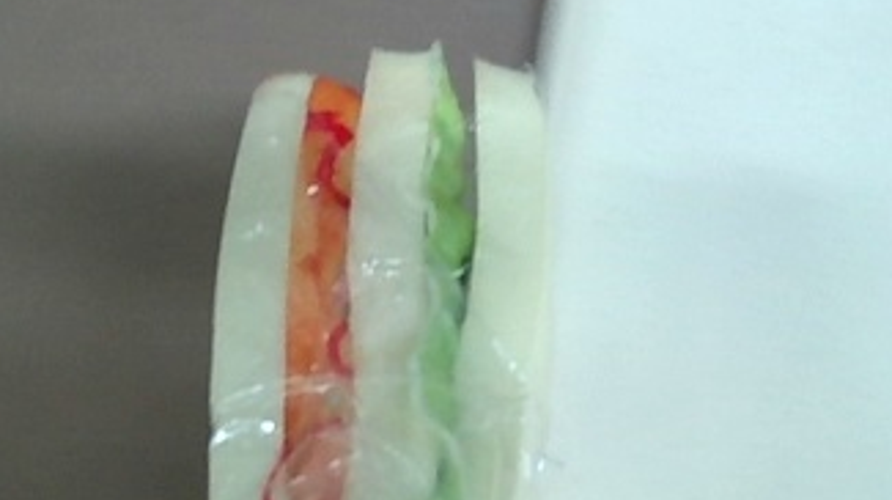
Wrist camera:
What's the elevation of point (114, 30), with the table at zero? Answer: Its height is 0.0 inches.
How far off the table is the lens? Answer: The camera is at 12.1 inches.
